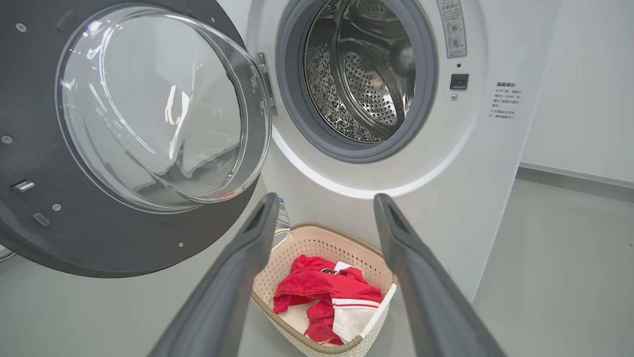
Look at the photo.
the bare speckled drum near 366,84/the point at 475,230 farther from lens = bare speckled drum near 366,84
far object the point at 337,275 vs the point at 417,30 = point at 337,275
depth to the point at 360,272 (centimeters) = 51.7
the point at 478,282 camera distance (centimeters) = 46.6
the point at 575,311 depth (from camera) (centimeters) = 47.6
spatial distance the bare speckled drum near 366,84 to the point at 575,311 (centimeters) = 71.7
